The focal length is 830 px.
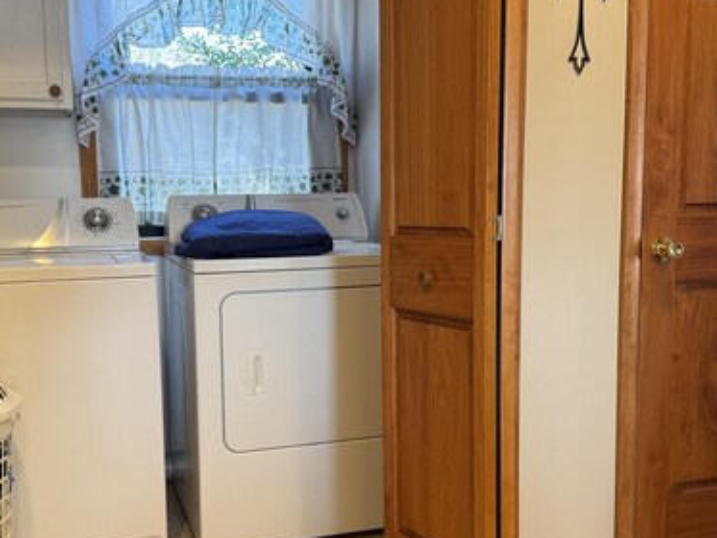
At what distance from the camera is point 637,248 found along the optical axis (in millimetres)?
2162

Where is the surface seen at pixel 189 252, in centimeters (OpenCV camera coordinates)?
(-51, -5, 248)

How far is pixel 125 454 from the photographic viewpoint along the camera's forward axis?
7.69 feet

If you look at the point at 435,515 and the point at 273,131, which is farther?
the point at 273,131

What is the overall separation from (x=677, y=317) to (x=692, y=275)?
121 millimetres

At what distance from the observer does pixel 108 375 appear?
2.31 meters

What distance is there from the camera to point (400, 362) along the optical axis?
2042 millimetres

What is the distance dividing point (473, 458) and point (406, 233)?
548 millimetres

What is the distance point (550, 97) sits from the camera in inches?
81.3

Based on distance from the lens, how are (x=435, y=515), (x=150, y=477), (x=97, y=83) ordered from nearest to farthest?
1. (x=435, y=515)
2. (x=150, y=477)
3. (x=97, y=83)

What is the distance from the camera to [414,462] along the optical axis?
2017mm

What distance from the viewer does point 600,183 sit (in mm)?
2121

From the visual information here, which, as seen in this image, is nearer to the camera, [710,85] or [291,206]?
[710,85]

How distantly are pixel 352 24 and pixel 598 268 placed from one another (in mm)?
1698

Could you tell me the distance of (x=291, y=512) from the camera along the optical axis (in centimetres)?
253

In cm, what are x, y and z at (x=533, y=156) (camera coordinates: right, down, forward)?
(43, -27, 206)

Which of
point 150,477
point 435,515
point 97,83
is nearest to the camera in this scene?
point 435,515

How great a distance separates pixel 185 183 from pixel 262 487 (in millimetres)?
1282

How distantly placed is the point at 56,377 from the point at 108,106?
125cm

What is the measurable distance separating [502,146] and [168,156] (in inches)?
69.8

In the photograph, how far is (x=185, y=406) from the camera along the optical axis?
8.83 feet

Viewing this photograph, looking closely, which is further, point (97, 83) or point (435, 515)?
point (97, 83)

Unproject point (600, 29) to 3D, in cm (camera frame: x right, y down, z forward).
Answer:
(60, -59, 209)
